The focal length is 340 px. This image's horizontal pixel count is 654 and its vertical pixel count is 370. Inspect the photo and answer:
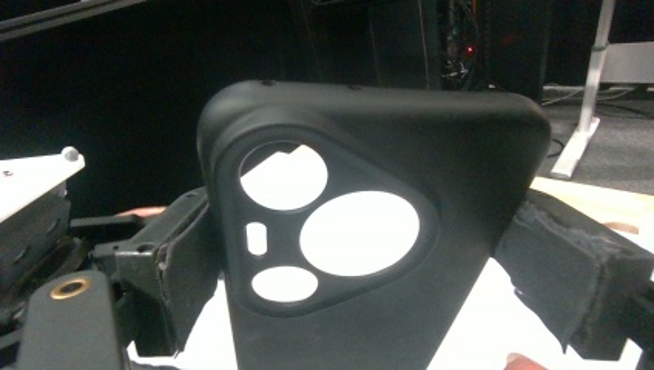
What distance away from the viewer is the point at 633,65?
1.268 metres

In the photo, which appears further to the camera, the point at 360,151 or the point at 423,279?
the point at 423,279

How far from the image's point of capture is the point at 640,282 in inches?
2.50

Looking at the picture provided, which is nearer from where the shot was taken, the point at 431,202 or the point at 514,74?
the point at 431,202

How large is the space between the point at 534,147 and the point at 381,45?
4.799 ft

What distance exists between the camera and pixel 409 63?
142.0 centimetres

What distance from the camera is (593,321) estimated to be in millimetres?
66

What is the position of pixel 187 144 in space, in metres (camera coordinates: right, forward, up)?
(-0.487, 1.174, 0.140)

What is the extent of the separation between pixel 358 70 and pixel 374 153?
153.8 centimetres

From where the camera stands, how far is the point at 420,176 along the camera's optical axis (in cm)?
7.3

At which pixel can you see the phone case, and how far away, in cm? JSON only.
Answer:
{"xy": [431, 154], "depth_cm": 7.1}

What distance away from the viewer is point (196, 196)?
0.089 meters

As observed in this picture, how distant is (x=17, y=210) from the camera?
167mm

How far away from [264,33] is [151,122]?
1.934 ft

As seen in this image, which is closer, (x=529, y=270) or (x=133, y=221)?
(x=529, y=270)

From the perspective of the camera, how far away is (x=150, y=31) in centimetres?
99.9

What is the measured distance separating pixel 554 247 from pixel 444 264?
2.5cm

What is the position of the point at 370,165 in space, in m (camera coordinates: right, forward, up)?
(0.009, 0.070, 0.004)
